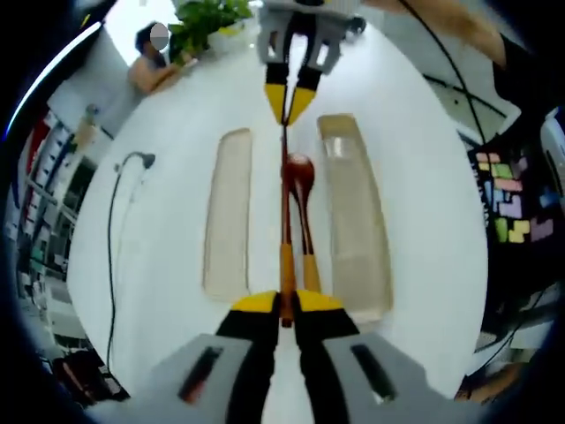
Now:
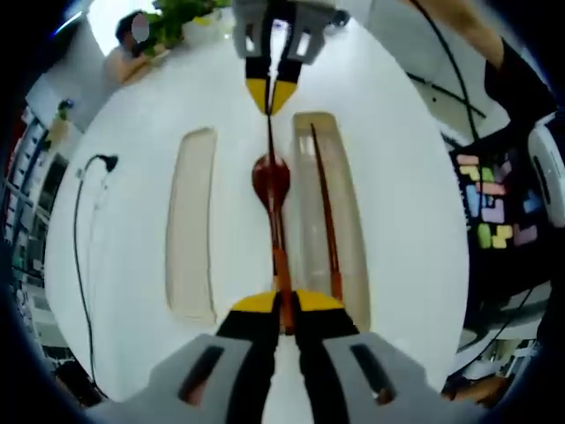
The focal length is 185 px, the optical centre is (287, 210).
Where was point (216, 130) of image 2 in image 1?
[253, 130]
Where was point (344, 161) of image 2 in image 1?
[368, 160]
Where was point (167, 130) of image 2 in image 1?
[203, 132]
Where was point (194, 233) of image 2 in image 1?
[233, 223]
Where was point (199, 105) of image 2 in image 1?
[233, 110]
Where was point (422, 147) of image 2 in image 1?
[440, 147]
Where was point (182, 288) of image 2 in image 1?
[218, 272]
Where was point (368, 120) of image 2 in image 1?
[389, 122]
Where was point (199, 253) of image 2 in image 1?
[237, 241]
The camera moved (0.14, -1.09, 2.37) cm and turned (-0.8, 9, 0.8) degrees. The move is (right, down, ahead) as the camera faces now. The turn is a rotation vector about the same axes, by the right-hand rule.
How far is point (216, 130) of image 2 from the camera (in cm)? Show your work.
Match in image 1: (253, 130)
Lens distortion: too large to triangulate
Estimated depth: about 22.7 cm
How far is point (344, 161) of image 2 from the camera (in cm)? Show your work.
Match in image 1: (368, 160)
Lens distortion: too large to triangulate
Estimated depth: about 19.0 cm
